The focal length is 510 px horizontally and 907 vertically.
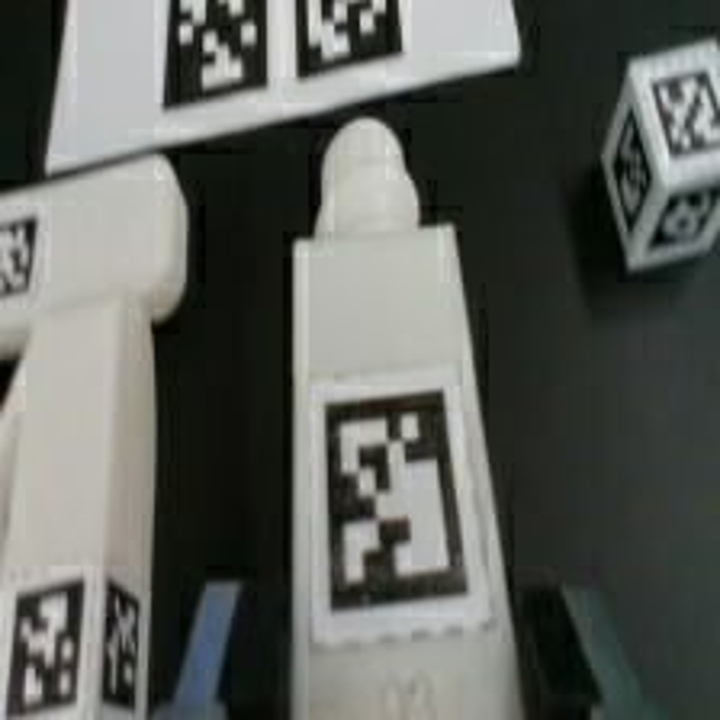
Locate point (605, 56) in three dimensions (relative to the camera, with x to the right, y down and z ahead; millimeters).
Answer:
(101, -70, 213)

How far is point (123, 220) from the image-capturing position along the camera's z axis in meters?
0.183

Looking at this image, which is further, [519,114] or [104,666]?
[519,114]

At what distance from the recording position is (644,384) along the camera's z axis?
0.175 m

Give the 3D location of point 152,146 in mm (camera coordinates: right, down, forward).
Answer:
(-91, -50, 219)

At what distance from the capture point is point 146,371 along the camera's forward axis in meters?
0.180

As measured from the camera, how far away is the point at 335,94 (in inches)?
8.61

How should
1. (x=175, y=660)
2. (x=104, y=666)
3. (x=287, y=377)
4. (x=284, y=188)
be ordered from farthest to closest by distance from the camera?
(x=284, y=188)
(x=287, y=377)
(x=175, y=660)
(x=104, y=666)

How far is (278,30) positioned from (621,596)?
7.39 inches

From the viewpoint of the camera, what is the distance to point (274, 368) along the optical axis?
0.616 ft

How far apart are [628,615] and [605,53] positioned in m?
0.131

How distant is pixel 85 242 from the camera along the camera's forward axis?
182 mm

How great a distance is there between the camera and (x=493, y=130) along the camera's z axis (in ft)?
0.682

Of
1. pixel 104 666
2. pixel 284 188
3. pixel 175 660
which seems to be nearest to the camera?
pixel 104 666

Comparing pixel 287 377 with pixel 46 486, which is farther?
pixel 287 377

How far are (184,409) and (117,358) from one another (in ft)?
0.093

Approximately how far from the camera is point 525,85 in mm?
212

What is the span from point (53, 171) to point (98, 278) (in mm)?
66

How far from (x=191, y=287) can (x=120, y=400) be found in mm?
44

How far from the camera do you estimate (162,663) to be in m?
0.164

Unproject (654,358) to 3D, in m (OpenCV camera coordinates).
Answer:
(0.100, 0.001, 0.177)

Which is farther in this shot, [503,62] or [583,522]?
[503,62]

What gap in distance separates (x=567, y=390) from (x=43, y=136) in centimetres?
22.6
